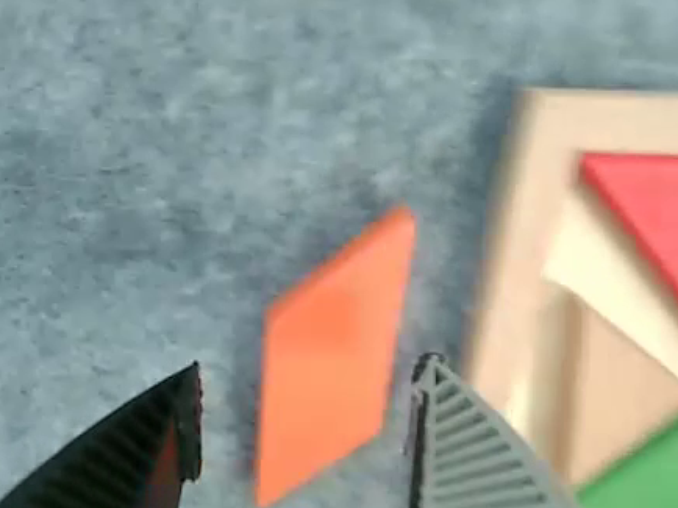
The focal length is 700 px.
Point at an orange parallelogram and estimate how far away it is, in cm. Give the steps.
Position in the image: (338, 352)
Endpoints: (262, 345), (393, 368)
Size in pixels = √((393 − 262)² + (368 − 345)²) = 133 px
Real size ≈ 2.7 cm
Depth = focal length × real size / size in pixels = 700 × 2.7 / 133 = 14.2 cm
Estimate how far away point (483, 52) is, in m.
0.12
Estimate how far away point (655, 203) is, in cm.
12.6
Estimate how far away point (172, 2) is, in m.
0.12
